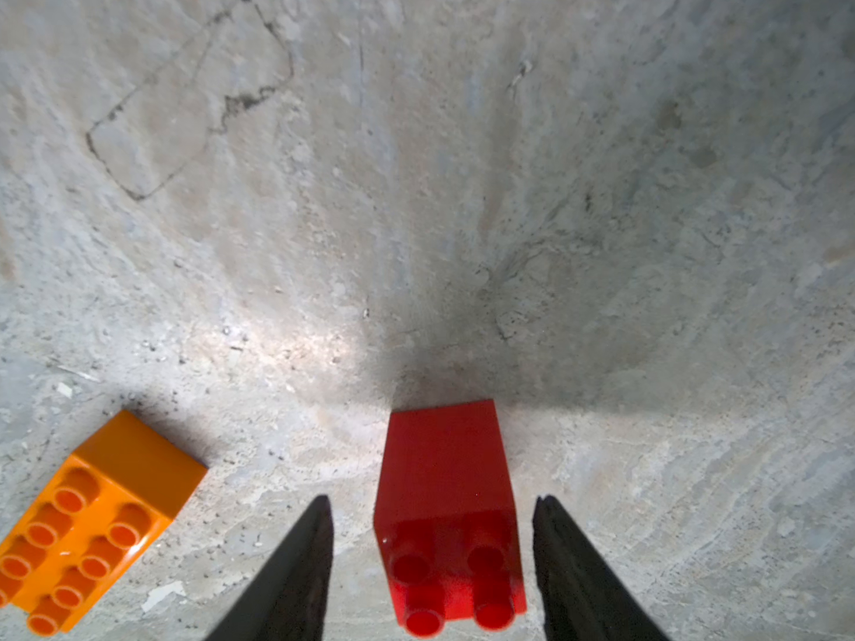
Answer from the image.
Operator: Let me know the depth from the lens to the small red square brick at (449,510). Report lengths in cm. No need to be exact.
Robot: Its depth is about 8 cm.
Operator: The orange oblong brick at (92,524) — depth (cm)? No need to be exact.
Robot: Maybe 11 cm.
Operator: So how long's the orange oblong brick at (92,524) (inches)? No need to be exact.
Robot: I'd put the orange oblong brick at (92,524) at 3 in.
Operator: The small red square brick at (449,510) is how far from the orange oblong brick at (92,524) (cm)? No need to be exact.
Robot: My estimate is 11 cm.
